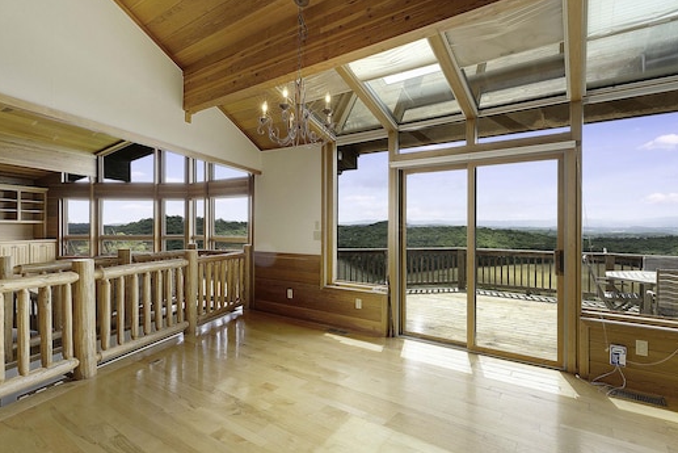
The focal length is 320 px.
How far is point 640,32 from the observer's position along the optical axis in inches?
89.7

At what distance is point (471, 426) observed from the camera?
2.03 metres

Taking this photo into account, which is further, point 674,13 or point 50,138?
point 50,138

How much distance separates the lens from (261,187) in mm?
4949

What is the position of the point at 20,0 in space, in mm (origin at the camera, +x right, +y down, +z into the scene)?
(-2472, -1751, 2622)

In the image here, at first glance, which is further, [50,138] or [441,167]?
[50,138]

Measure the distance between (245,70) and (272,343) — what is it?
9.29 feet

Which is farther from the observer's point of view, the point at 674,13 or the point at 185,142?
the point at 185,142

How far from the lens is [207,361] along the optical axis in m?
3.04

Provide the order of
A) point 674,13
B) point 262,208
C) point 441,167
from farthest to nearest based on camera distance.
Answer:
point 262,208
point 441,167
point 674,13

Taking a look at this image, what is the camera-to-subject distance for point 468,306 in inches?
131

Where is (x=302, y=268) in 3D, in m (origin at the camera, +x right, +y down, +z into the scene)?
(-0.50, 0.60, 4.51)

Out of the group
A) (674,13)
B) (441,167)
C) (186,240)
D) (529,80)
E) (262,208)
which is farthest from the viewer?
(186,240)

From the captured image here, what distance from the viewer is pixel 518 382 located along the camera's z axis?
103 inches

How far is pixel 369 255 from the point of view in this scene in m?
4.22

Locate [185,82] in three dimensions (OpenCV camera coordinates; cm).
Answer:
(-178, -167, 384)

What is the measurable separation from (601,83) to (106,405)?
4674 millimetres

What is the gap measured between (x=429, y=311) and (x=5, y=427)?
4143 mm

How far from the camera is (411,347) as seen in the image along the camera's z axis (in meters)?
3.44

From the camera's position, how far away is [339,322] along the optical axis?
4.12m

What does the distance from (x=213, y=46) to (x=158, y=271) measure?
8.03ft

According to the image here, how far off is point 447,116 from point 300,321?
3164 mm

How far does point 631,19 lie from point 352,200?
2.99 meters
